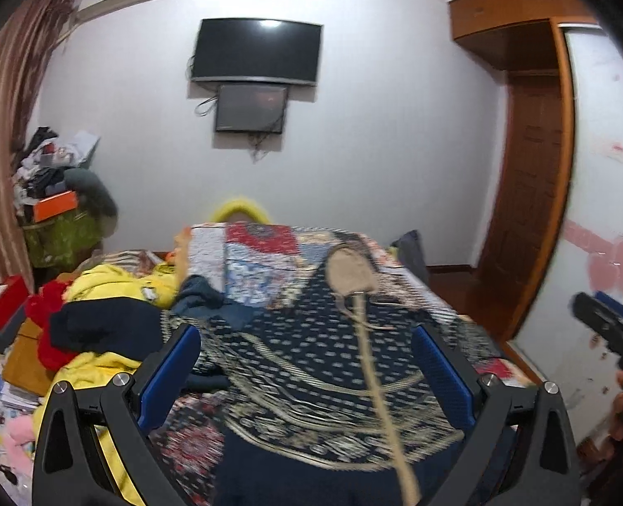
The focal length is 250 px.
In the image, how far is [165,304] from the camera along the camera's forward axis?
0.475 metres

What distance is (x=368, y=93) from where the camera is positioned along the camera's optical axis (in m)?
1.337

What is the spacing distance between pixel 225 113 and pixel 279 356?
4.199 ft

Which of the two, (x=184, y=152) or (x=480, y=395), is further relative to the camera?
(x=184, y=152)

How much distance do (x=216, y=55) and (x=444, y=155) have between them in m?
1.703

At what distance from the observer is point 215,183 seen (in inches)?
54.47

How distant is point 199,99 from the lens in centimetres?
115.4

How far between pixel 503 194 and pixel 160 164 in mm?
2654

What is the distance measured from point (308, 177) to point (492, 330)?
1.634 meters

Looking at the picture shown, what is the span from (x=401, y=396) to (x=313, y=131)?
4.668 feet

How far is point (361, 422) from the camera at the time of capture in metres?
0.277

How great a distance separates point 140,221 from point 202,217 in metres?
0.437

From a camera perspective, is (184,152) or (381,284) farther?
(184,152)

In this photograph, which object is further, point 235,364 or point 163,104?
point 163,104

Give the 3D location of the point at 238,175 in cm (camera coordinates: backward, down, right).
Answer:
(-139.5, -46.1, -42.8)

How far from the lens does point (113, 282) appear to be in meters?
0.422

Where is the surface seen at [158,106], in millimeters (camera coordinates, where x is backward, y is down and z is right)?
(-1102, -871, -899)

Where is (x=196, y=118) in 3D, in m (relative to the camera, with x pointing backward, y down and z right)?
(-1.199, -0.781, -0.661)

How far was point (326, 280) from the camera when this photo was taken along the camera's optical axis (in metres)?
0.629

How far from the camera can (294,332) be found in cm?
46.3

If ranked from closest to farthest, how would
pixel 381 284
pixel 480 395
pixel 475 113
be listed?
pixel 480 395
pixel 381 284
pixel 475 113

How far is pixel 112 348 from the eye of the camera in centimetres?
32.7

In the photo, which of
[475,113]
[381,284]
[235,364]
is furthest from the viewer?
[475,113]
